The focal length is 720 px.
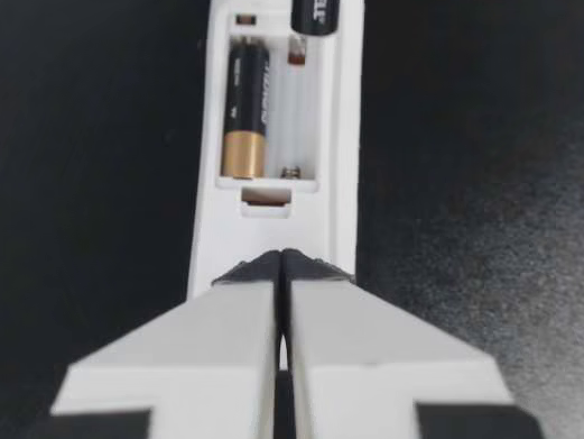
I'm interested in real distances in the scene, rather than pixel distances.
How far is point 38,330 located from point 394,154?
5.42 inches

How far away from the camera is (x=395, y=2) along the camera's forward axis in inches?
10.68

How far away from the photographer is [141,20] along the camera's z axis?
10.57 inches

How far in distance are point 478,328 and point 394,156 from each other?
67 millimetres

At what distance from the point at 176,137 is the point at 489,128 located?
0.371 feet

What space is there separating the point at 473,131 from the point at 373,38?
5.1cm

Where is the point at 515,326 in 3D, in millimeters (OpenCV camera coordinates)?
(76, 36, 243)

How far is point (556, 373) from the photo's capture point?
23.9cm

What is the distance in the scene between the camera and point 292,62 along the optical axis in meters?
0.252

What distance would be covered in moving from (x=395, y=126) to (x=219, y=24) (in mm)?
72

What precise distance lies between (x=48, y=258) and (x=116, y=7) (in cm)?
9.8

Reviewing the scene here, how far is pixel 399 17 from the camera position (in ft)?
0.885

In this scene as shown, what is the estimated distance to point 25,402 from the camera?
236 mm

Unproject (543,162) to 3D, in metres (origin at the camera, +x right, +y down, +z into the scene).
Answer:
(0.090, -0.021, 0.257)

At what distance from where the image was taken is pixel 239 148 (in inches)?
9.36

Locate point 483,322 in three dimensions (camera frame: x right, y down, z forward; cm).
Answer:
(6.5, 3.5, 24.3)

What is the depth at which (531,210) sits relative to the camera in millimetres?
253

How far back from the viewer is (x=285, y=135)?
24.7 centimetres
